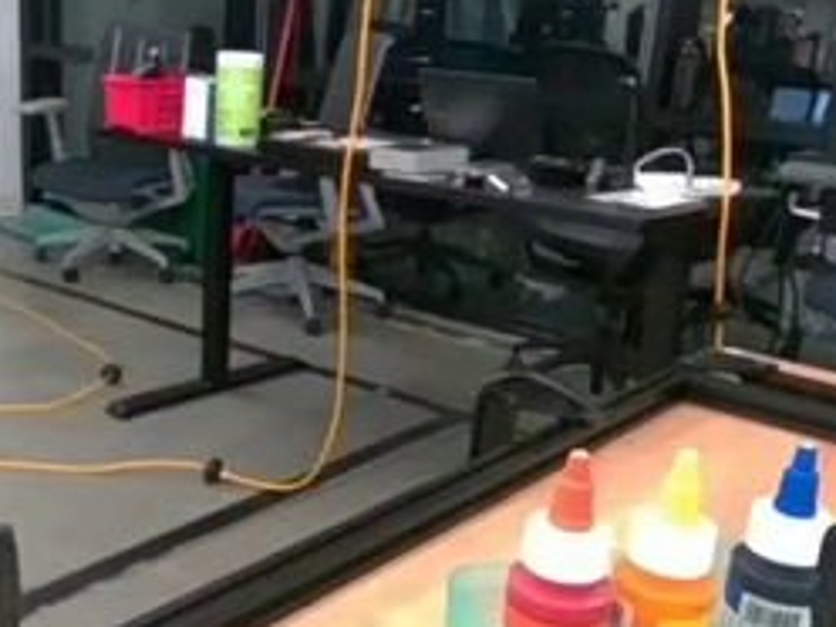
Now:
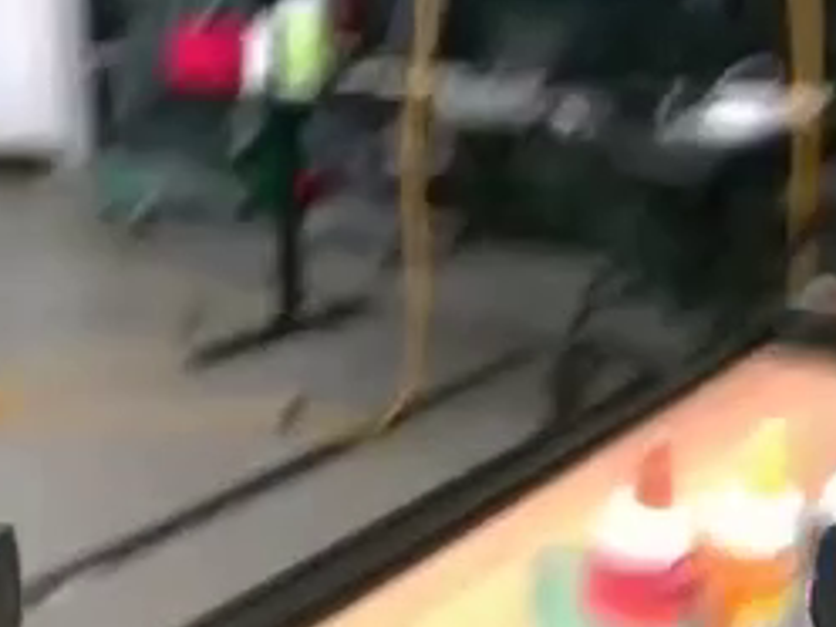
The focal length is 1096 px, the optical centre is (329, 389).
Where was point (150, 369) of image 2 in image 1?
[71, 418]
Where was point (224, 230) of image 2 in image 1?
[151, 285]
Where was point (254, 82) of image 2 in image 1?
[189, 136]
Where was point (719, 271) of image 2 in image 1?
[637, 345]
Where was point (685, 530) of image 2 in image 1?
[607, 556]
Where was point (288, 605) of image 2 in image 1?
out of view
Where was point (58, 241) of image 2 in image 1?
out of view
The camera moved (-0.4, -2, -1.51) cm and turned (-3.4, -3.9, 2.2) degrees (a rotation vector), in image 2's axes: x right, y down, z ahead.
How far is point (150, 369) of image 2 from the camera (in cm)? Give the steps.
In image 1: (71, 418)
Lens distortion: small
With the camera's turn undone = (71, 418) rotated by (3.4, 3.9, -2.2) degrees = (149, 361)
Shift in y = 361 - 369 = -8 px, too small to triangulate
Depth by eye ≈ 286.6 cm
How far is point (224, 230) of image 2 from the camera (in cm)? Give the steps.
In image 1: (151, 285)
Lens distortion: small
With the camera's turn undone = (151, 285) rotated by (3.4, 3.9, -2.2) degrees = (221, 226)
Shift in y = 226 - 230 = -4 px, too small to triangulate
Depth by eye ≈ 408.3 cm
